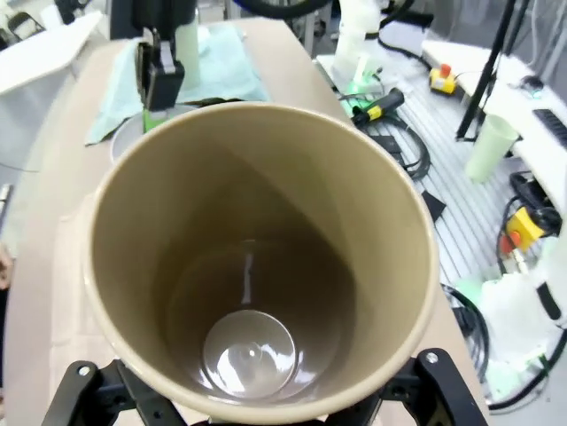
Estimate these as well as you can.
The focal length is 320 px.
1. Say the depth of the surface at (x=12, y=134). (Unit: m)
About 1.564 m from the camera.
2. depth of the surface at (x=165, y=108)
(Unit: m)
Maybe 0.275 m.
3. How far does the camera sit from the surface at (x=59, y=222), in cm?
Somewhere near 42.1 cm.
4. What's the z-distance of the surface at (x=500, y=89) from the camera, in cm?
Close to 86.3 cm.
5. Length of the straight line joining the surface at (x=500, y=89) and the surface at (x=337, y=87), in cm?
About 60.1 cm, straight-line.
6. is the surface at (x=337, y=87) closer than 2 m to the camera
yes
